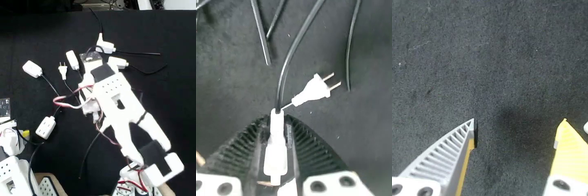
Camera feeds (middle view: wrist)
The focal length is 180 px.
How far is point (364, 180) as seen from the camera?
26.4 cm

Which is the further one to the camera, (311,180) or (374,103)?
(374,103)

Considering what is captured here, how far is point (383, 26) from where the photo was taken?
0.531 feet

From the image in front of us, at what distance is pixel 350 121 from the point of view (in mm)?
214

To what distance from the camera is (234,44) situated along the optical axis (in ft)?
0.56

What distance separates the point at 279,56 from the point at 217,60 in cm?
6.1

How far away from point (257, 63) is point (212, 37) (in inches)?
1.81

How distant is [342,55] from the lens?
0.17 metres

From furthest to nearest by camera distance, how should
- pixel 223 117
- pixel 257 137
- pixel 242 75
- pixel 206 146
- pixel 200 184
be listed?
pixel 206 146 > pixel 223 117 > pixel 242 75 > pixel 257 137 > pixel 200 184

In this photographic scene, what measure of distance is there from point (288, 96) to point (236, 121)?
7.0 cm

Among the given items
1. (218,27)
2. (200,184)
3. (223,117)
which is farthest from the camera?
(223,117)

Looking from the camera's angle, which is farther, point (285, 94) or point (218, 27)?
point (285, 94)

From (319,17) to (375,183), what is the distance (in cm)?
23.6

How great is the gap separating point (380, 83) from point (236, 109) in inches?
6.09

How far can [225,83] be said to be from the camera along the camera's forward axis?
0.19m

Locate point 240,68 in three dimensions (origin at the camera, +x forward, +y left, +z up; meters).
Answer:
(0.182, 0.053, 0.029)

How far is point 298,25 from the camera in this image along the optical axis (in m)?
0.16

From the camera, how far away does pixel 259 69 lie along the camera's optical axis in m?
0.18

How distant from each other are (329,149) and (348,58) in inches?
4.17

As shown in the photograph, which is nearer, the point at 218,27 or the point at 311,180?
the point at 311,180

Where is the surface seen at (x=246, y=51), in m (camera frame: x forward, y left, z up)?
(0.173, 0.045, 0.044)

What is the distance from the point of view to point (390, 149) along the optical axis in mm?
234

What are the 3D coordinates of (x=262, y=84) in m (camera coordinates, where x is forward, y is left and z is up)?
(0.191, 0.032, 0.014)
